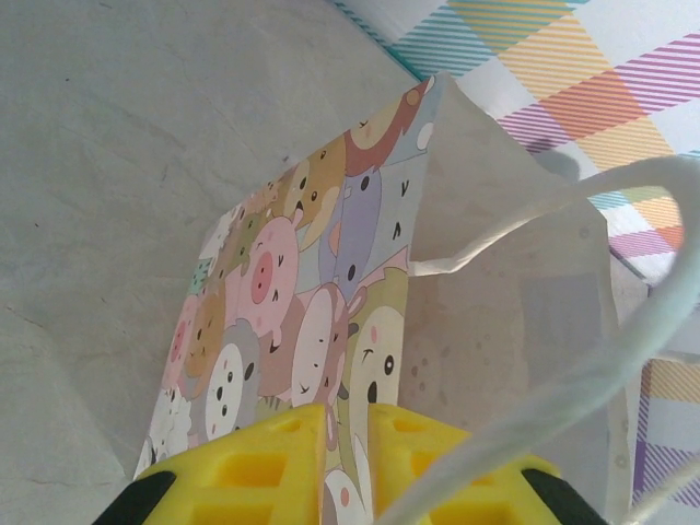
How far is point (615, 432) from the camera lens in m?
0.196

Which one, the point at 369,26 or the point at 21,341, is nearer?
the point at 21,341

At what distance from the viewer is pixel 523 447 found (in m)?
0.064

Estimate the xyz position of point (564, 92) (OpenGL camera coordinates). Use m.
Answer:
(0.264, 0.205, -0.508)

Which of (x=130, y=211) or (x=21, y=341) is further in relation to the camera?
(x=130, y=211)

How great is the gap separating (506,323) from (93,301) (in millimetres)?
281

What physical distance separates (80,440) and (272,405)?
0.217 m

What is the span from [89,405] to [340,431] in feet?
0.837

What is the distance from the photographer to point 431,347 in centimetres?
29.0

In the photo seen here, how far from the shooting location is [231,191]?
1.233 ft

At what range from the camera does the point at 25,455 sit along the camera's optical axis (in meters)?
0.278

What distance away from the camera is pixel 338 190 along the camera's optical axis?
7.08 inches

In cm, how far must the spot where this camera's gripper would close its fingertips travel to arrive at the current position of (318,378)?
5.0

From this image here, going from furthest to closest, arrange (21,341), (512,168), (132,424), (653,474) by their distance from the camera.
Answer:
(653,474), (132,424), (21,341), (512,168)

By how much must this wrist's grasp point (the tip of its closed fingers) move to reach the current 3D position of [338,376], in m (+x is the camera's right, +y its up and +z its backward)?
(-0.002, 0.000, -0.041)

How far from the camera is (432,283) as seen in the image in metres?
0.292

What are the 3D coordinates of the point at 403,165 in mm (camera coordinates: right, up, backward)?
(20, 33, -143)

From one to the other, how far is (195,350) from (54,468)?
0.134 m

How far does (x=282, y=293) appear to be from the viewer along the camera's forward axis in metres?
0.190

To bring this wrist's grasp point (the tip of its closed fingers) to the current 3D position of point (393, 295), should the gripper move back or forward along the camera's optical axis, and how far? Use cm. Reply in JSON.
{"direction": "forward", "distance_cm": 3.2}

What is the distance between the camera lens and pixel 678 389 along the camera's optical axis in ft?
2.661

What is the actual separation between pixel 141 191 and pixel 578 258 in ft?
1.000

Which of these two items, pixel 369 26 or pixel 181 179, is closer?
pixel 181 179

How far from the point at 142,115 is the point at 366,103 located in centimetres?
23.8

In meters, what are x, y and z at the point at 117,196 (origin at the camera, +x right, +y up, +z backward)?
(-0.172, 0.051, -0.324)

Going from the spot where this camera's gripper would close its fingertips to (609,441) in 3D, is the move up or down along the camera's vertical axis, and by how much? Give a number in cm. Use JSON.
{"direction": "down", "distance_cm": 4.6}

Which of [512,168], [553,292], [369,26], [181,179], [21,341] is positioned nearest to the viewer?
[512,168]
